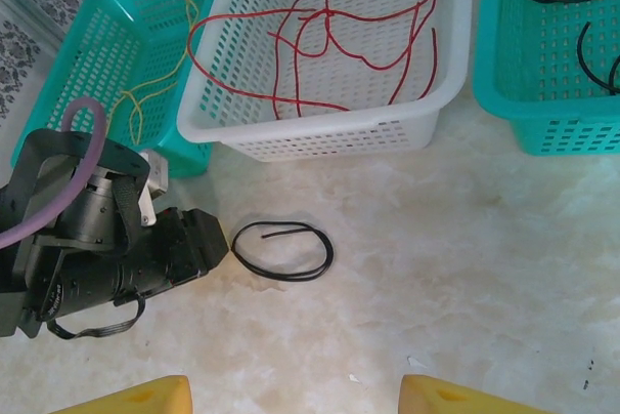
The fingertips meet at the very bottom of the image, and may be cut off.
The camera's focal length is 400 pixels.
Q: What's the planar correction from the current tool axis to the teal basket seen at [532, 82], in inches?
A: Right by 8.7 inches, up by 1.8 inches
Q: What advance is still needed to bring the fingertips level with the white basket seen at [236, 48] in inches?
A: 17.2 inches
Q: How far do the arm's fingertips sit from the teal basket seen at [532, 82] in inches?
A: 15.6 inches
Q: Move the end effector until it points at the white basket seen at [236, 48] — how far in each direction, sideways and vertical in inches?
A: Left by 2.5 inches, up by 2.9 inches
